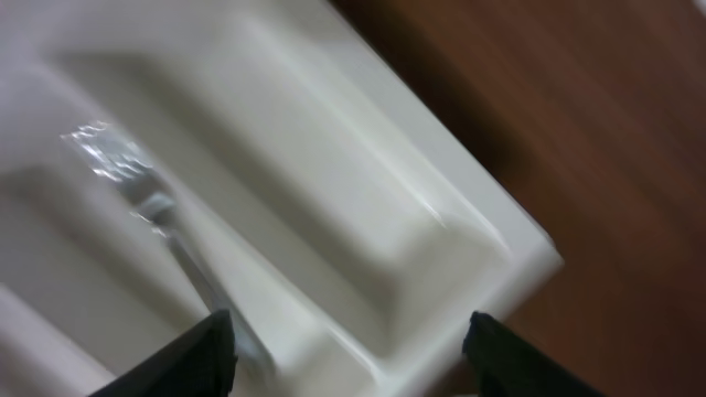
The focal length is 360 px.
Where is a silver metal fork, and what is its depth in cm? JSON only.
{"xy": [116, 159], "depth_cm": 22.5}
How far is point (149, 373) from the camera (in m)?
0.06
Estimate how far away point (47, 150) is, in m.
0.22
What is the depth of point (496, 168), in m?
0.24
